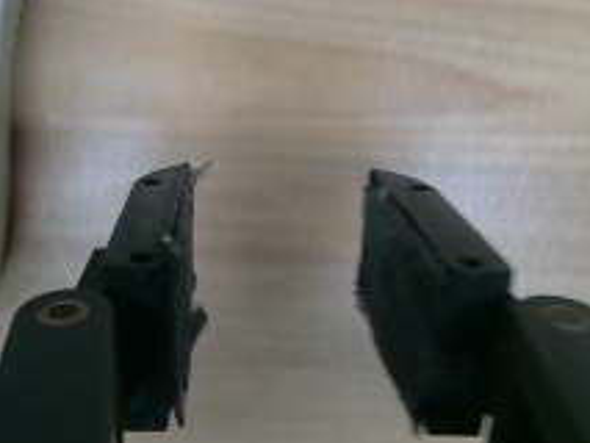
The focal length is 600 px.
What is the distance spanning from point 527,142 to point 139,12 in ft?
0.274

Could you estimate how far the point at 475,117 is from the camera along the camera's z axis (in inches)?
5.01

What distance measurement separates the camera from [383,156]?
0.420ft

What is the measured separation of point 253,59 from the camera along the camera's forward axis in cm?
11.8

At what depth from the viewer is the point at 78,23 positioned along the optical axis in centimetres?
11.2

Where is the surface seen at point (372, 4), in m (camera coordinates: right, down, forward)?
(0.015, -0.042, 0.117)

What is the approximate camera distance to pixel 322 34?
0.118m

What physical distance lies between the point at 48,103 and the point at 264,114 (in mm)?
44

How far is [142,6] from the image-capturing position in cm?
11.2

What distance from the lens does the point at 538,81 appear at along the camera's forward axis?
0.414ft

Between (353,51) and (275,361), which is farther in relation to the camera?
(275,361)

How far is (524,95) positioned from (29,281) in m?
0.113

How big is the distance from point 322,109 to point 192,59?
1.11 inches

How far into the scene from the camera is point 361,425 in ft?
0.507

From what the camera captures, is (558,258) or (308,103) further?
(558,258)

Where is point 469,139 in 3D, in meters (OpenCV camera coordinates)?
(0.036, -0.017, 0.129)

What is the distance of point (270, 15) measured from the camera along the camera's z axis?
0.379 feet

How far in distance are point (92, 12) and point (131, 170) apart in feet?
0.106

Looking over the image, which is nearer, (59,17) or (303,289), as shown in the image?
(59,17)

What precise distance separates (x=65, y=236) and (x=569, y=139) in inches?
4.30

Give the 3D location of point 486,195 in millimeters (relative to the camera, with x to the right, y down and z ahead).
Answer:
(40, -6, 134)
